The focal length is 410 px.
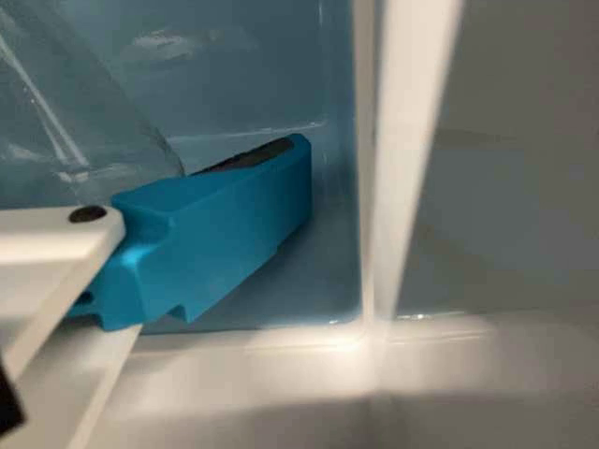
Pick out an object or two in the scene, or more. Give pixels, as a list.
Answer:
- flask [65,112]

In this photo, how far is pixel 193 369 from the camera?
0.131 metres

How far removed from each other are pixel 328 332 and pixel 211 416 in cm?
4.3

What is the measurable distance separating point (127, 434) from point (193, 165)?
11.4 cm

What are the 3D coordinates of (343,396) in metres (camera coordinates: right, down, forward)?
(0.014, 0.049, 0.118)

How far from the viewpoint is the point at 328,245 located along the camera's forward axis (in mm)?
153

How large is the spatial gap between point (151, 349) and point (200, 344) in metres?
0.017

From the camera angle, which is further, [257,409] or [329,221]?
[329,221]

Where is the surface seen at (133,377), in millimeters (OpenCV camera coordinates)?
(-52, 49, 132)

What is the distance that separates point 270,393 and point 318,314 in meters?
0.029

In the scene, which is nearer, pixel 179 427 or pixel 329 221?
pixel 179 427

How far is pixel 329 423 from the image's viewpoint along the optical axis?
0.114 m

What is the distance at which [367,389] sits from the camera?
119 mm

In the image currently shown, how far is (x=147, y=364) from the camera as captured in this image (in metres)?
0.134

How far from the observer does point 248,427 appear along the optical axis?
11.7 cm

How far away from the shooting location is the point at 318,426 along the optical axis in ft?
0.375

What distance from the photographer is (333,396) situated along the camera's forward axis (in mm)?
119
